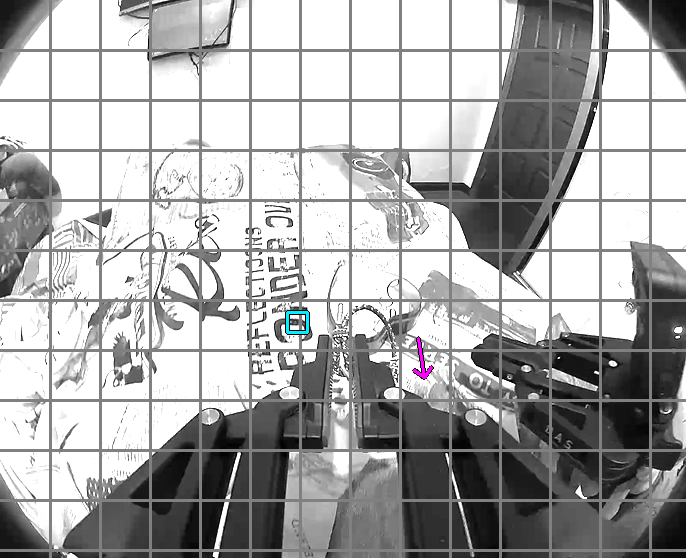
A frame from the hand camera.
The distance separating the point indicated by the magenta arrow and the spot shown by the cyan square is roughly 14.0 centimetres.
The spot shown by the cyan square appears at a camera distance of 27.0 centimetres.
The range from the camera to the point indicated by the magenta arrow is 22.9 centimetres.
